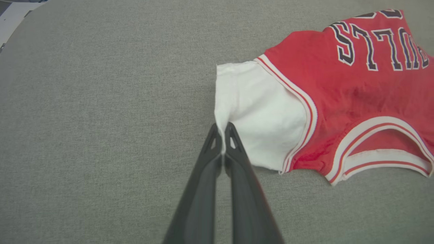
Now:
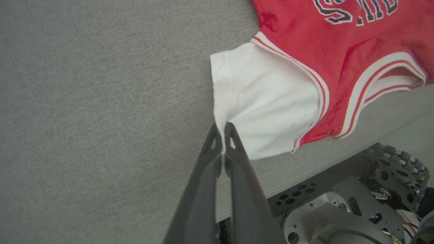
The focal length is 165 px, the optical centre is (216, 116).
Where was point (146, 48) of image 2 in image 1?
[186, 121]
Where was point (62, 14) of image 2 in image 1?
[130, 80]
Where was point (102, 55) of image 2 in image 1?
[150, 119]
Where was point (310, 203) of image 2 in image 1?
out of view
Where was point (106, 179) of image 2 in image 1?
[117, 233]
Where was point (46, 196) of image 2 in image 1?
[62, 233]
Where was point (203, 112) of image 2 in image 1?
[222, 191]
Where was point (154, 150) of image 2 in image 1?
[168, 217]
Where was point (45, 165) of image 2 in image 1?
[72, 204]
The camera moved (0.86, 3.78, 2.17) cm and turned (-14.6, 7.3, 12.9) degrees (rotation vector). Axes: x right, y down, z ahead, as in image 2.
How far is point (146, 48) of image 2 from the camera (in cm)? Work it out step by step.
Same point in image 1: (186, 121)
Lens distortion: small
With the camera's turn undone = (186, 121) rotated by (14.6, -7.3, -12.9) degrees = (160, 88)
Parallax in y = 88 - 48 = 40 px
Pixels from centre = 88 - 116 = -28 px
Depth = (focal length * move down - pixels from centre * move ahead) / parallax = (165 * 3.78 - (-28) * 2.17) / 40 = (623.7 - (-60.76)) / 40 = 684.46 / 40 = 17.1 cm
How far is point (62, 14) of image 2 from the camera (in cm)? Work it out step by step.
Same point in image 1: (130, 80)
Lens distortion: too large to triangulate
Depth by eye ≈ 16.4 cm
